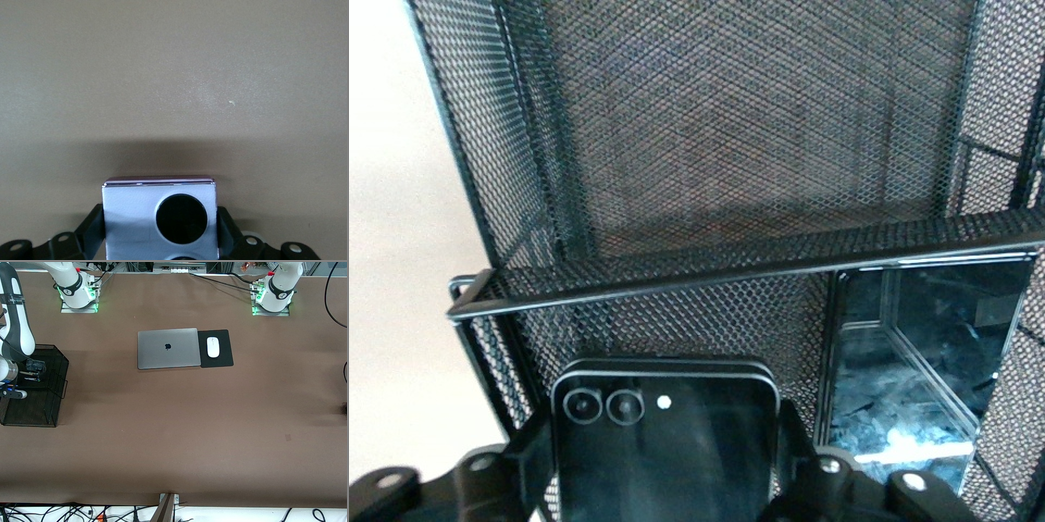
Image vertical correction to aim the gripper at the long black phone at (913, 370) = up
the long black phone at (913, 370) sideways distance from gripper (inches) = right: 3.7
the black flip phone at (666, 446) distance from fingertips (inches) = 0.9
